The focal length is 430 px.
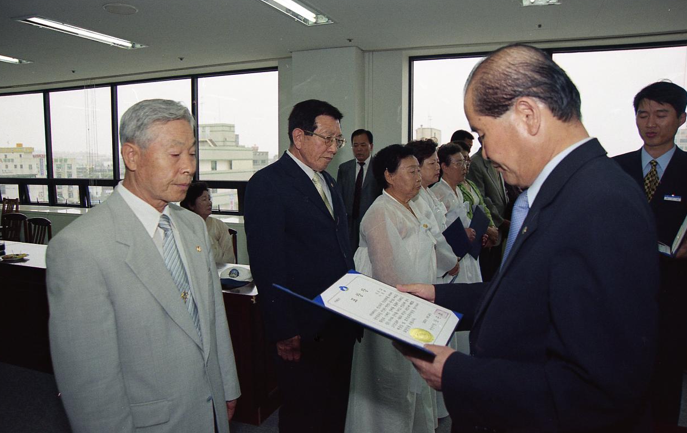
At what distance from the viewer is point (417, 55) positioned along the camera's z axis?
645cm

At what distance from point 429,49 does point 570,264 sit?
5.92 metres

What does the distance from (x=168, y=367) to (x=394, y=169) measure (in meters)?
1.66

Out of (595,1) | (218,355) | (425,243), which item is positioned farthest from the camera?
(595,1)

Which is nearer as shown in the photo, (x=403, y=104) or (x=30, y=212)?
(x=403, y=104)

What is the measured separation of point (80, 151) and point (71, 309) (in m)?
9.08

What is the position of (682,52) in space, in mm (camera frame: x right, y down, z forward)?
(4210, -2031, 5342)

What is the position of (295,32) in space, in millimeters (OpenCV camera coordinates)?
(-602, -2304, 5356)

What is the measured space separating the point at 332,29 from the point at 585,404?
519 centimetres

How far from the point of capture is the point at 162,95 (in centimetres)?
796

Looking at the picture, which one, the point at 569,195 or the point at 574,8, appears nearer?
the point at 569,195

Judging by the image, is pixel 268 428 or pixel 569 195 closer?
pixel 569 195

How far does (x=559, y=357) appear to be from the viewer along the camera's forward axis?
0.83 meters

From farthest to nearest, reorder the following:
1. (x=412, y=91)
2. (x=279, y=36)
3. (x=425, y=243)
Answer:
1. (x=412, y=91)
2. (x=279, y=36)
3. (x=425, y=243)

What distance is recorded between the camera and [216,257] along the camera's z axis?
3.80m

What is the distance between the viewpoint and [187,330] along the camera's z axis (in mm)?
1288

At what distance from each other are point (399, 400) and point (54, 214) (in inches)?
325

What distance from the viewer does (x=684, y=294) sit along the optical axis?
233 centimetres

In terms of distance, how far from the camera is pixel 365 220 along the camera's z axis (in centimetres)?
240

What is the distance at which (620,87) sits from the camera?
556cm

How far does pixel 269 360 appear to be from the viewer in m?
2.80

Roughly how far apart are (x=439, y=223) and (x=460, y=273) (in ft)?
1.25

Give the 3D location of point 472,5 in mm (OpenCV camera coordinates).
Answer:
(1313, -2152, 4362)
